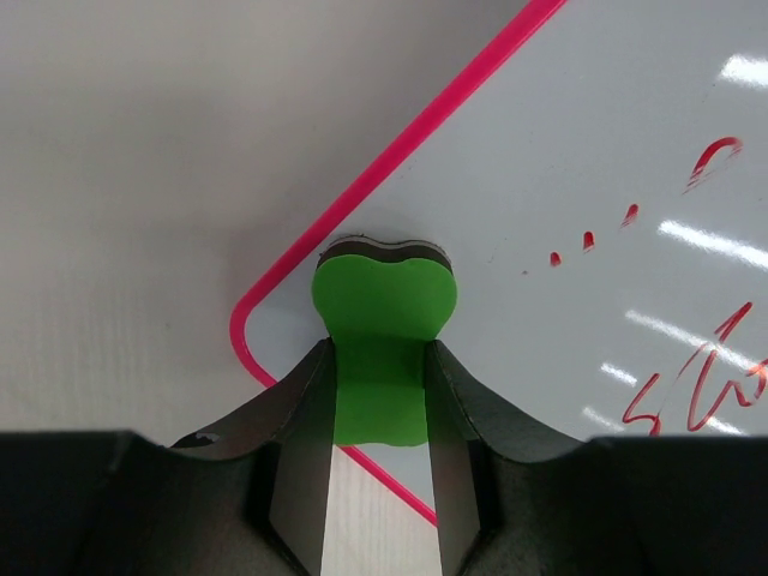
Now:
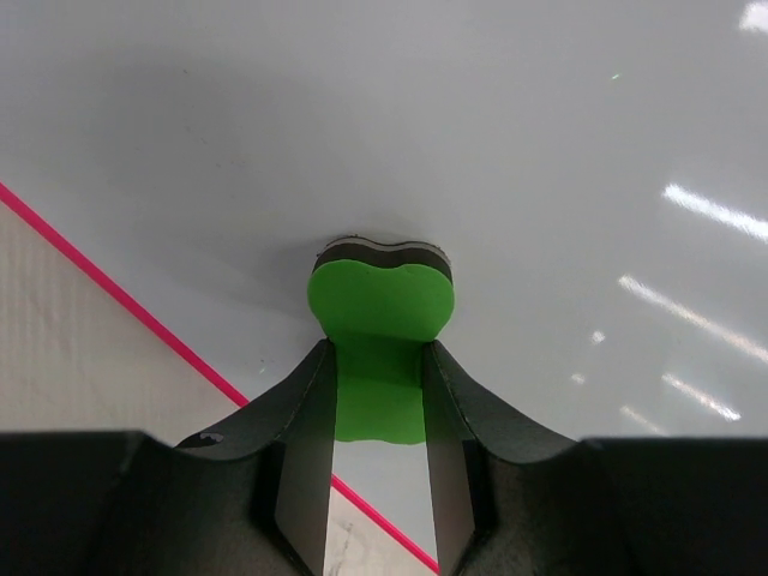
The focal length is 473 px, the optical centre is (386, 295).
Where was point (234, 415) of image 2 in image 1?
on the gripper
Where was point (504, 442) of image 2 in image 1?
on the gripper
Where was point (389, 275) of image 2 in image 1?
moved
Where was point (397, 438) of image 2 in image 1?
moved
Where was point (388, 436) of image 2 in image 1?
moved
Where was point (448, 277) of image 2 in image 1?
moved
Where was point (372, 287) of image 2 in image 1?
moved
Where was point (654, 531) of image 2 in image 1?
on the gripper
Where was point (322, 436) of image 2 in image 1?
on the gripper
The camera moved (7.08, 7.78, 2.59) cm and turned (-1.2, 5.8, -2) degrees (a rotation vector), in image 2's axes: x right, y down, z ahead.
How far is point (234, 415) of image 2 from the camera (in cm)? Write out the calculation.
In image 1: it moves with the camera, so can't triangulate
Depth by eye: about 8.8 cm
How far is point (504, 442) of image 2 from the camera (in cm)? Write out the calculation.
In image 1: it moves with the camera, so can't triangulate
Depth by eye: about 7.1 cm
